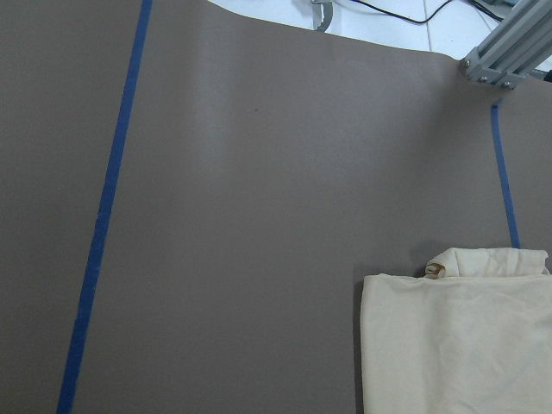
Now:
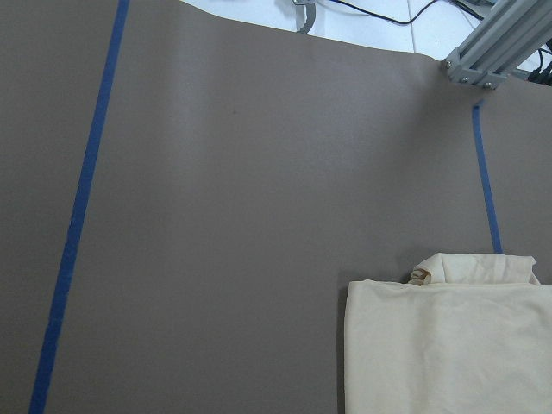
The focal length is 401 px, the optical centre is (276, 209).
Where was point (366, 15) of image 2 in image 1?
[382, 14]
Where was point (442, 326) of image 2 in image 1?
[458, 321]
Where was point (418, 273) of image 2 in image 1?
[432, 268]
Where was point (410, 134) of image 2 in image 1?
[428, 132]
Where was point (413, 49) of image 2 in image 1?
[429, 48]
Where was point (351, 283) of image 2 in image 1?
[366, 277]
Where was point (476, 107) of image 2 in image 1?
[495, 106]
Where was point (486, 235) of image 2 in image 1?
[503, 230]
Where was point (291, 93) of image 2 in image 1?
[311, 91]
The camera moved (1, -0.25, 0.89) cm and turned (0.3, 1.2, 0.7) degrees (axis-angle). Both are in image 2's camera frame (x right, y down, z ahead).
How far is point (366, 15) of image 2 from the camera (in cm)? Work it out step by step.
Same point in image 1: (382, 14)
Lens distortion: small
Corrected for the turn = (382, 14) rotated by (-0.3, -1.2, -0.7) degrees = (370, 16)
Disparity in x = 370 - 366 = 4 px, too small to triangulate
Estimated depth: about 63.0 cm
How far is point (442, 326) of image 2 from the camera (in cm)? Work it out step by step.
Same point in image 1: (458, 321)
Lens distortion: small
Corrected for the turn = (458, 321) rotated by (-0.3, -1.2, -0.7) degrees = (450, 320)
Disparity in x = 450 - 442 = 8 px, too small to triangulate
Estimated depth: about 36.3 cm
